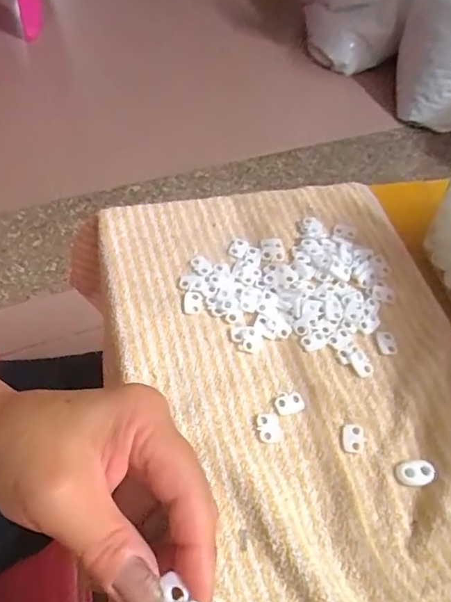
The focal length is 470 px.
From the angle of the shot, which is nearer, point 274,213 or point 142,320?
point 142,320

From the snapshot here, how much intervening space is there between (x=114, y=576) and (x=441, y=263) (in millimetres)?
337

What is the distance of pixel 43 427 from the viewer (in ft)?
0.56

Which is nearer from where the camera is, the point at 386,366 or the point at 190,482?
the point at 190,482

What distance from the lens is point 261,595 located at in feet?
0.84

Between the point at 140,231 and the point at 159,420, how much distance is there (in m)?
0.23

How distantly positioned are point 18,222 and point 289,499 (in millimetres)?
903

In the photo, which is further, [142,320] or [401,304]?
[401,304]

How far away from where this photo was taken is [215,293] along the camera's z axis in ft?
1.17

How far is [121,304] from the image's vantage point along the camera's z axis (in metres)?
0.34

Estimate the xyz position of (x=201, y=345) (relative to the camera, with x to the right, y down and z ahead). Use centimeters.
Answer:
(-1.8, 3.2, 33.7)

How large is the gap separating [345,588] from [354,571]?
0.43 inches

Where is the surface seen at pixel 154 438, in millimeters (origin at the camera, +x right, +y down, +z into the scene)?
(-28, 54, 180)

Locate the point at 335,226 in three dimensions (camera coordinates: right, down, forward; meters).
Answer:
(0.091, -0.063, 0.419)

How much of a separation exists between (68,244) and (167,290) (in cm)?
69.6

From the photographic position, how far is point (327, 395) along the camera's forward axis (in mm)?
331

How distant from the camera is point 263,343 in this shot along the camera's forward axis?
0.34 meters

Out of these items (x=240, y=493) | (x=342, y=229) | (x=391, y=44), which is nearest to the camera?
(x=240, y=493)

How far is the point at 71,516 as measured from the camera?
0.516 feet

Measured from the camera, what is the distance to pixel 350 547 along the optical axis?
0.908 feet

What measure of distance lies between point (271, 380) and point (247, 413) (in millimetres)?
30

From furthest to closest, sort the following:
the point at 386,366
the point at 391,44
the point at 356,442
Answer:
the point at 391,44, the point at 386,366, the point at 356,442

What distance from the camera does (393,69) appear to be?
1611 millimetres
